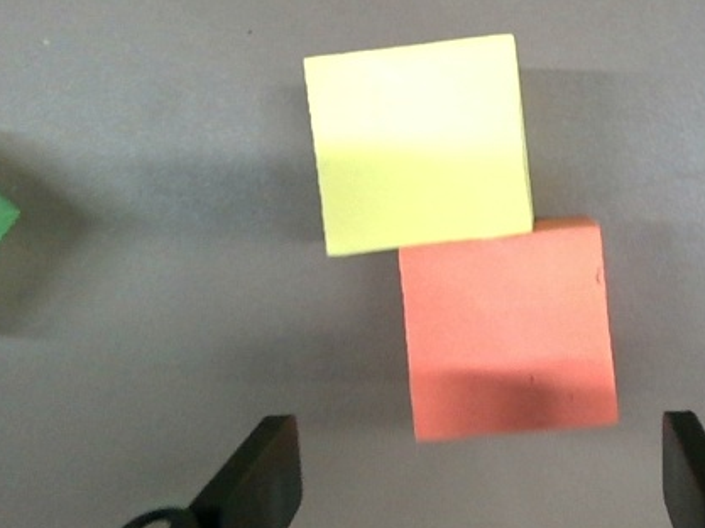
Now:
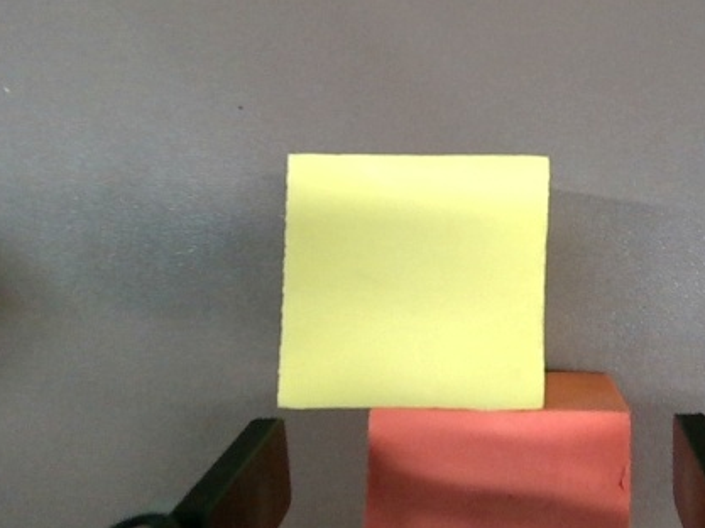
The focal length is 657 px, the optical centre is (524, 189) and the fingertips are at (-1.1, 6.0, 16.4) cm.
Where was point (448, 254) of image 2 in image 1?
[441, 119]
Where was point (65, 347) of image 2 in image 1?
[141, 250]
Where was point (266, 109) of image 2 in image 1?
[271, 30]
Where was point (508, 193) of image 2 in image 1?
[484, 66]
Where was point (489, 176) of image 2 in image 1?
[467, 54]
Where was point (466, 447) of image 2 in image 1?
[475, 268]
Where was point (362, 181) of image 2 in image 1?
[365, 71]
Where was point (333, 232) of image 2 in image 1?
[348, 114]
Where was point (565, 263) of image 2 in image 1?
[543, 129]
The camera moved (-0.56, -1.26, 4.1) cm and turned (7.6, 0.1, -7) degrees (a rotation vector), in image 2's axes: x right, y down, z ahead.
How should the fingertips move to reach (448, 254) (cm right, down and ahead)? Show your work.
Match in image 1: (441, 119)
Lens distortion: small
Corrected for the turn = (441, 119) rotated by (-7.6, -0.1, 7) degrees = (444, 197)
Disparity in y = 197 − 254 = -57 px
Pixels from centre = 197 − 189 = 8 px
Depth = (focal length × move down − pixels from centre × move ahead) ÷ disparity = (657 × (-1.26) − 8 × 4.1) ÷ (-57) = (-827.82 − 32.8) ÷ (-57) = -860.62 ÷ (-57) = 15.1 cm
Right of the camera = (x − centre x) × depth ÷ focal length = (448 − 524) × 15.1 ÷ 657 = -1.7 cm
Down from the camera = (y − centre y) × depth ÷ focal length = (254 − 189) × 15.1 ÷ 657 = 1.5 cm
From the fingertips = (right, down, depth) − fingertips = (-1.7, 1.5, 15.1) − (-1.1, 6.0, 16.4) = (-0.6, -4.5, -1.3) cm
Between the fingers? no
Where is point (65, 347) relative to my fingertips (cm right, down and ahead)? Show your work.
Match in image 1: (141, 250)
Lens distortion: small
Corrected for the turn = (141, 250) rotated by (-7.6, -0.1, 7) degrees = (123, 291)
Disparity in x = 123 − 65 = 58 px
Pixels from centre = 123 − 524 = -401 px
Depth = (focal length × move right − pixels from centre × move ahead) ÷ disparity = (657 × (-0.56) − (-401) × 4.1) ÷ 58 = (-367.92 − (-1644.1)) ÷ 58 = 1276.18 ÷ 58 = 22.0 cm
Right of the camera ≈ -15.6 cm
Down from the camera ≈ 5.4 cm
From the fingertips = (right, down, depth) − fingertips = (-15.6, 5.4, 22.0) − (-1.1, 6.0, 16.4) = (-14.5, -0.6, 5.6) cm
Between the fingers? no
